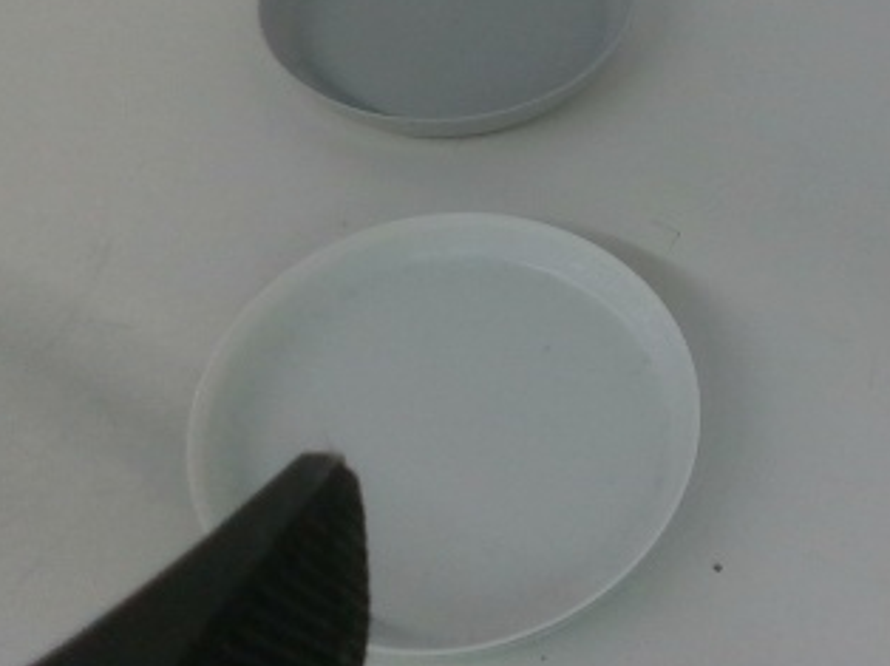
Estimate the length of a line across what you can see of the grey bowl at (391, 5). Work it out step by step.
True size ≈ 18.3 cm
Endpoints: (259, 5), (627, 5)
Size in the image = 627 − 259 = 368 px
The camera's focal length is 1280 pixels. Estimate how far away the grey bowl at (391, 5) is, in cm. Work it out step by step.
Depth = focal length × true size / size in the image = 1280 × 18.3 / 368 = 63.7 cm
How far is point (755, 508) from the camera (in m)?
0.481
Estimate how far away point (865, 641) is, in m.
0.448
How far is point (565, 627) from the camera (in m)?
0.452
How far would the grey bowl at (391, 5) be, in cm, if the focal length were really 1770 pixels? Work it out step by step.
Depth = focal length × true size / size in the image = 1770 × 18.3 / 368 = 88.0 cm
